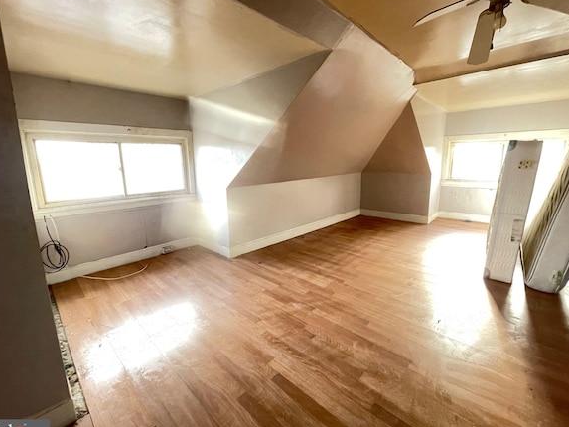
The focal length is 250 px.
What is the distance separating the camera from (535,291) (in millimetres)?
2387

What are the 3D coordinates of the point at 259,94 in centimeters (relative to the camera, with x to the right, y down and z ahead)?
(-24, -118, 249)

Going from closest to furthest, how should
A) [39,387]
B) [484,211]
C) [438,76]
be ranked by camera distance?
[39,387]
[438,76]
[484,211]

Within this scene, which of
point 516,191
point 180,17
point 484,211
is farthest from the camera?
point 484,211

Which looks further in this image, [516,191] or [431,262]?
[431,262]

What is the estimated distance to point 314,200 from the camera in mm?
4526

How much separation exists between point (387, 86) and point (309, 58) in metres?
1.31

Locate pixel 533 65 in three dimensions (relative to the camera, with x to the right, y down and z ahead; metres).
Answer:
(2.53, -1.51, 2.46)

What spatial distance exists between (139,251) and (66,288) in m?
0.81

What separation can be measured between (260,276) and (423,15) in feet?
8.69

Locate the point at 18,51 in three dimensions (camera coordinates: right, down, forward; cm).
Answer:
(-195, -119, 186)

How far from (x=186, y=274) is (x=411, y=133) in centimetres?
390

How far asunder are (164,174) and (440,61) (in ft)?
11.7

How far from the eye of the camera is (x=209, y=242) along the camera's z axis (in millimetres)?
3714

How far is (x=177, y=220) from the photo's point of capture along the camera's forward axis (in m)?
3.66

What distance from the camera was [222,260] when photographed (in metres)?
3.31

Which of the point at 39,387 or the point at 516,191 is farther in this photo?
the point at 516,191

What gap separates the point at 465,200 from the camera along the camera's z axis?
4859mm

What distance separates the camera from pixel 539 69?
101 inches

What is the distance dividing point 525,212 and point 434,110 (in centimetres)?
265

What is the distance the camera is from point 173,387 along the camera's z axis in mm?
1501

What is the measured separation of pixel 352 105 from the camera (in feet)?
9.64

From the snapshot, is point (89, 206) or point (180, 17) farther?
point (89, 206)
